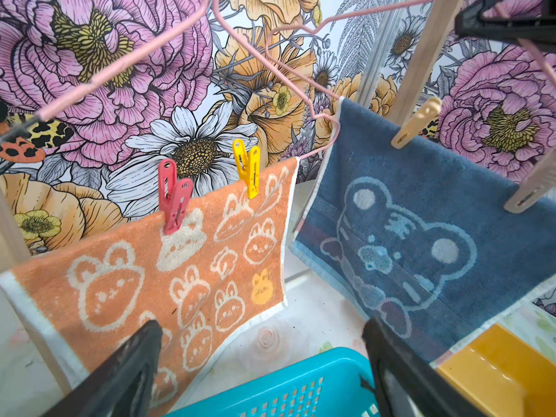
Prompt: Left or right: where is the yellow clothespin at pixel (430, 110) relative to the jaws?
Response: right

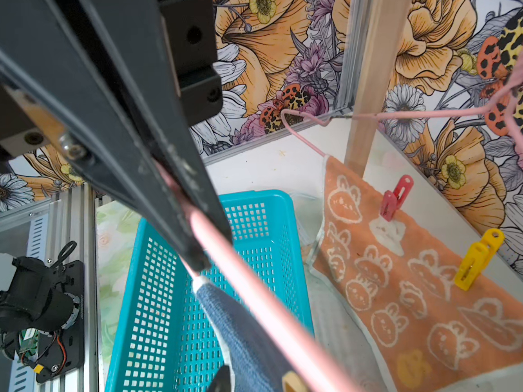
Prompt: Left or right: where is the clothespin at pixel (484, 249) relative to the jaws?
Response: right

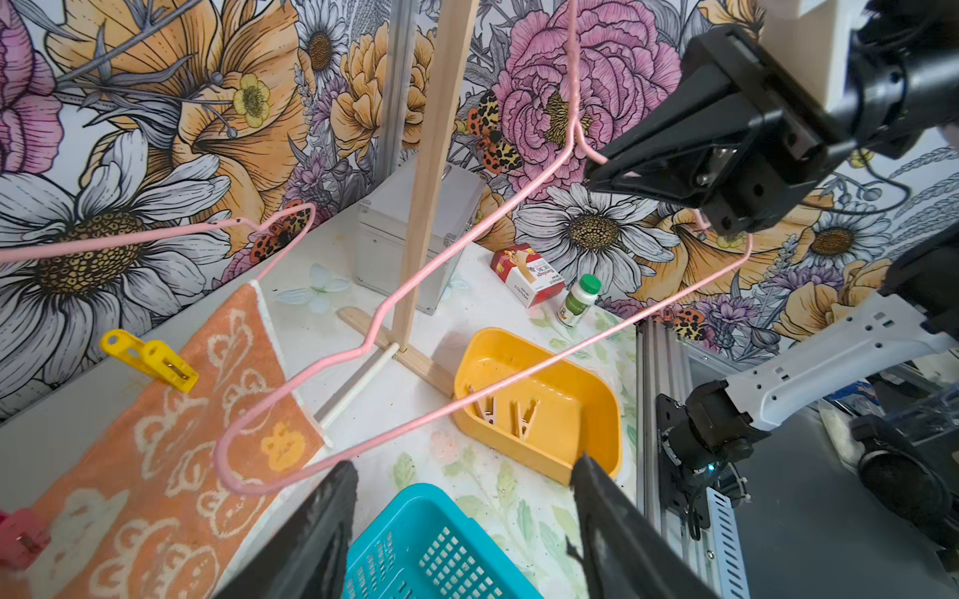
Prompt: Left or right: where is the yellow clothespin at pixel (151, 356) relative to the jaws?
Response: left

